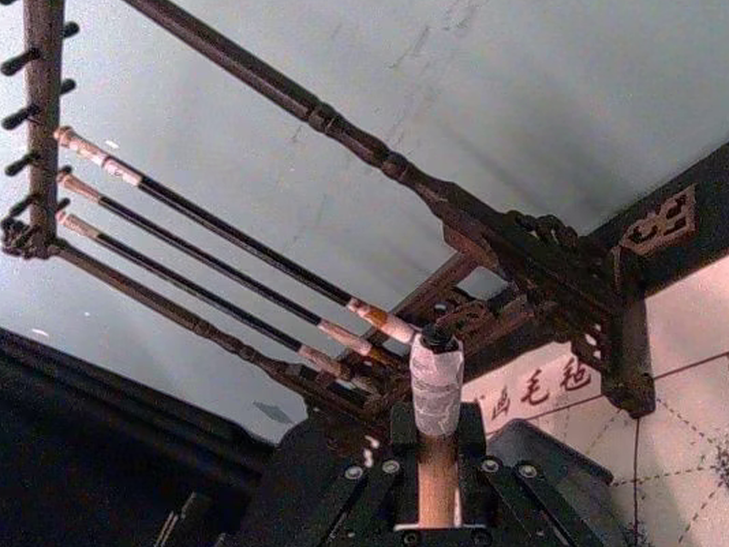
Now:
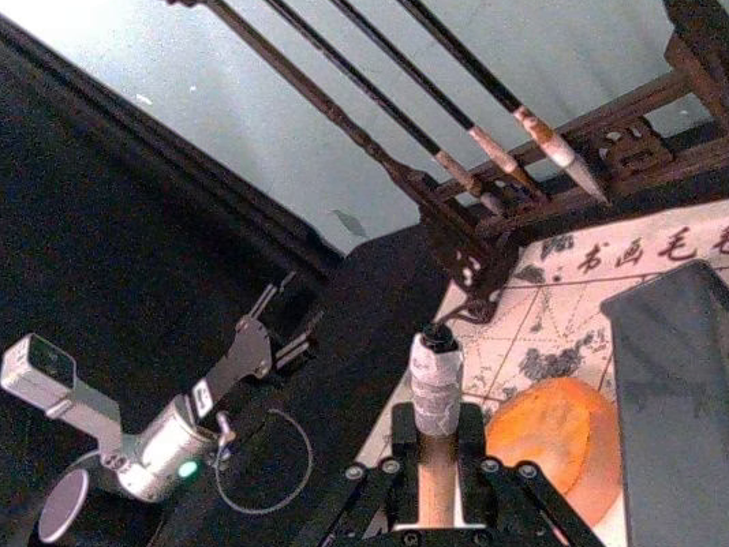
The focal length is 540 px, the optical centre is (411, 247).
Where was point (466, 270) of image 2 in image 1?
[365, 451]
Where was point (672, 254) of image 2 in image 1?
[531, 398]
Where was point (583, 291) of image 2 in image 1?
hidden
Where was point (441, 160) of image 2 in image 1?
[304, 354]
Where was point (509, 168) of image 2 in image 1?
[365, 351]
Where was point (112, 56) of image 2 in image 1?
[4, 300]
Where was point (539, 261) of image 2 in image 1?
hidden
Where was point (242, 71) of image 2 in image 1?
hidden
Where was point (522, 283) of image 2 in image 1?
hidden
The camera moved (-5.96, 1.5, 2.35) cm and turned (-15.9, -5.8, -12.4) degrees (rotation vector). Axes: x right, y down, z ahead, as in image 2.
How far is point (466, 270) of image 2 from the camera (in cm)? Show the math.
Same point in image 1: (365, 451)
Lens distortion: small
With the camera's turn undone = (365, 451) rotated by (15.9, 5.8, 12.4) degrees = (396, 285)
Parallax in x = 396 − 466 = -70 px
Pixels from centre = 396 − 411 = -15 px
Depth = (focal length × move right − pixels from centre × move ahead) ÷ parallax = (540 × (-5.96) − (-15) × 2.35) ÷ (-70) = (-3218.4 − (-35.25)) ÷ (-70) = -3183.15 ÷ (-70) = 45.5 cm
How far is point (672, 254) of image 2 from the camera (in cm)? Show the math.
Same point in image 1: (531, 398)
Lens distortion: small
With the camera's turn undone = (531, 398) rotated by (15.9, 5.8, 12.4) degrees = (564, 275)
Parallax in x = 564 − 672 = -108 px
Pixels from centre = 564 − 411 = 153 px
Depth = (focal length × move right − pixels from centre × move ahead) ÷ parallax = (540 × (-5.96) − 153 × 2.35) ÷ (-108) = (-3218.4 − 359.55) ÷ (-108) = -3577.95 ÷ (-108) = 33.1 cm
